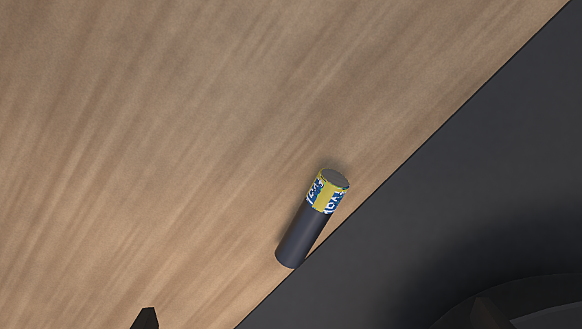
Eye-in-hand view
Query: Depth to the battery near (311,217), please. Reply in plain English.
Result: The battery near (311,217) lies at roughly 0.167 m from the camera.
Query: Estimate the camera's range to the spot at pixel (300,279). Reply in plain English.
Result: The spot at pixel (300,279) has a depth from the camera of 0.203 m.
Query: What's the camera depth reading for the spot at pixel (341,98)? Reply in plain English.
Result: The range from the camera to the spot at pixel (341,98) is 0.154 m.
